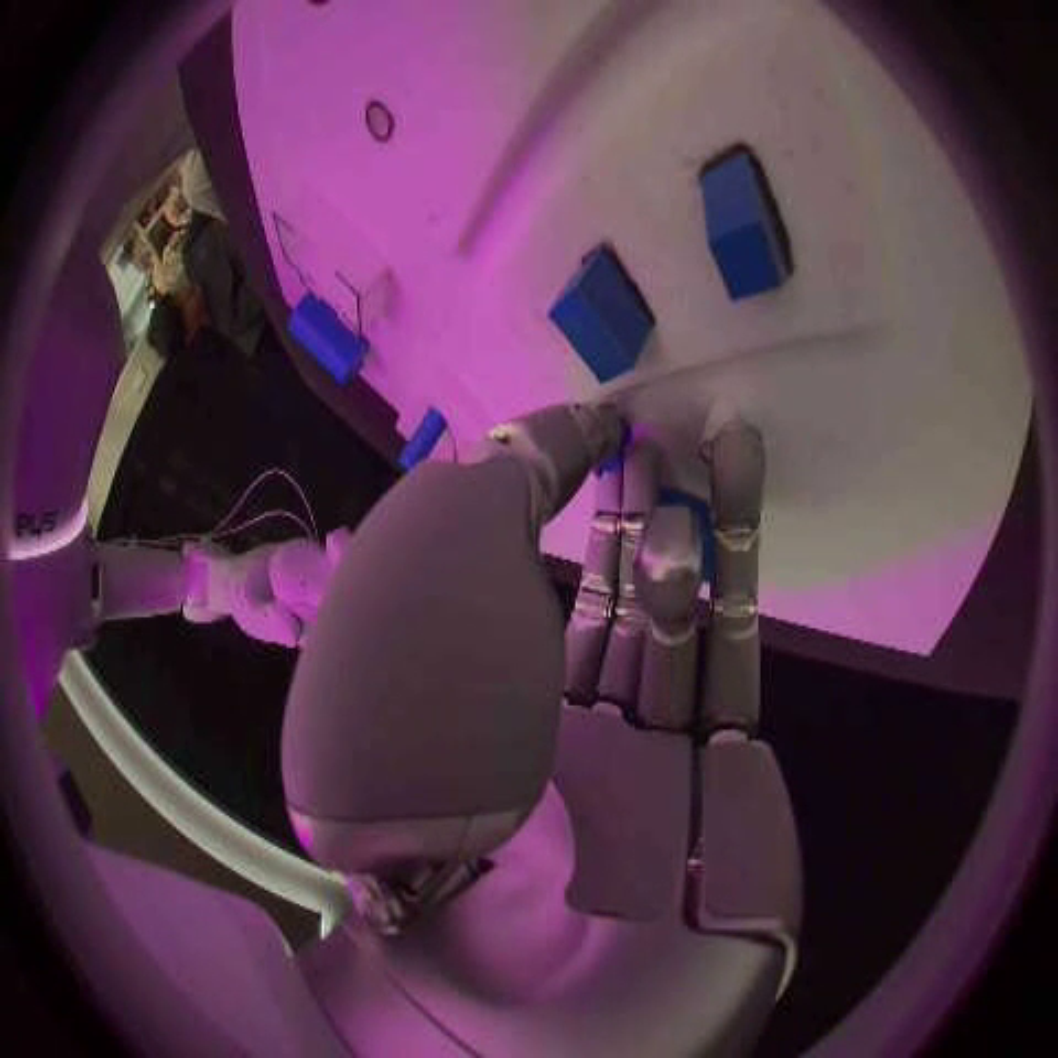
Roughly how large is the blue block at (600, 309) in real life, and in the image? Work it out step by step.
Real size ≈ 2.1 cm
Opposite edges: (575, 276), (636, 356)
Size in the image = √((636 - 575)² + (356 - 276)²) = 101 px
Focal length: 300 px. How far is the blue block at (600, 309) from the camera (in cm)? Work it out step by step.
Depth = focal length · real size / size in the image = 300 · 2.1 / 101 = 6.2 cm
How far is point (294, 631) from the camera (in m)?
0.28
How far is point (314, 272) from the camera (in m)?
0.11
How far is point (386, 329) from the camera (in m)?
0.16
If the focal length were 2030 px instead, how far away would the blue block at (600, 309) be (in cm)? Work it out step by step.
Depth = focal length · real size / size in the image = 2030 · 2.1 / 101 = 42.2 cm
